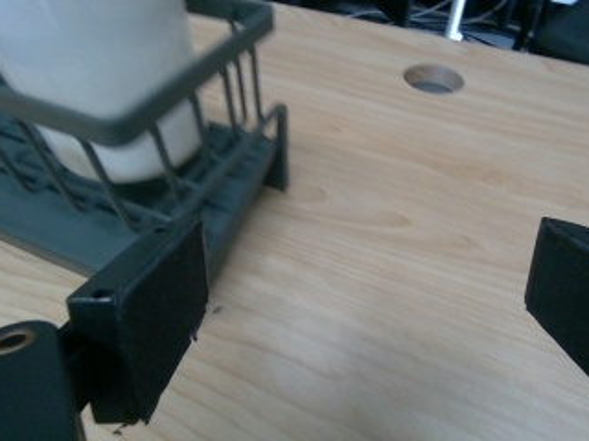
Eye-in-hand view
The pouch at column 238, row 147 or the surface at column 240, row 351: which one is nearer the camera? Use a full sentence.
I can't tell, because I don't see any pouch.
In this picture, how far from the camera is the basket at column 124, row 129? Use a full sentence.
The basket at column 124, row 129 has a depth from the camera of 131 millimetres.
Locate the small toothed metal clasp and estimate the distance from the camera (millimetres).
I'd need a view that shows the small toothed metal clasp, and this one doesn't.
